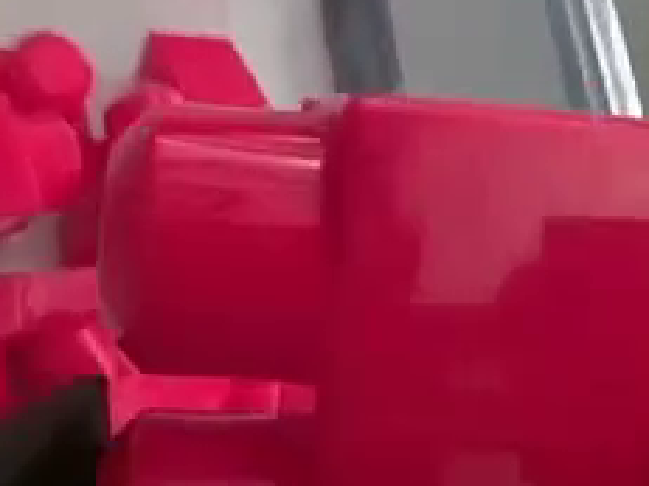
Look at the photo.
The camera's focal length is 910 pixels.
how far is it the red block located at (470, 442) to the spot at pixel (313, 318)
Report lengths in m. -> 0.018
Where along the depth axis is the spot at pixel (125, 436), counting from the camera, in m? -> 0.087
How far does the camera sit from the red block located at (470, 442), in m? -> 0.081
What's the camera depth reading for the spot at pixel (57, 200), in m? -> 0.269
